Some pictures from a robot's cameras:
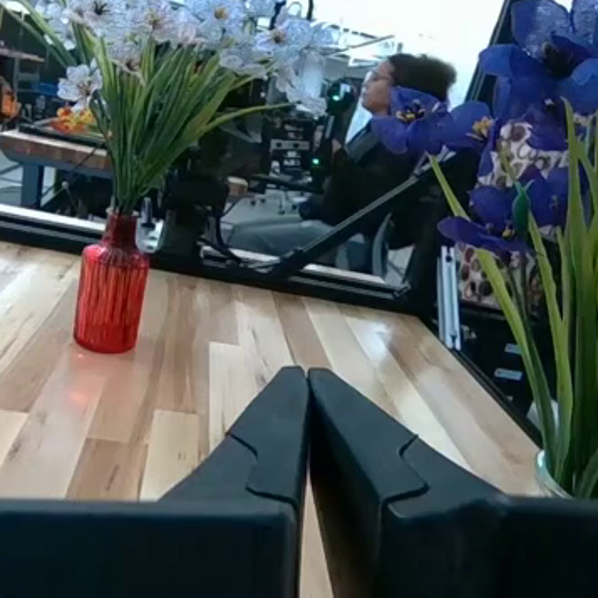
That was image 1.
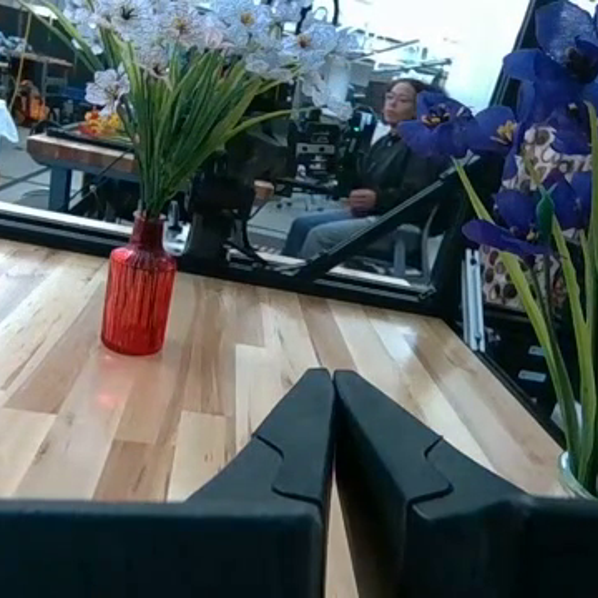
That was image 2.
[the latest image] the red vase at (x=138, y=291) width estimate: 2.3 inches.
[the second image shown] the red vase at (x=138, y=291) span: 5.0 inches.
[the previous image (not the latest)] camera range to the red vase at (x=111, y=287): 18.9 inches.
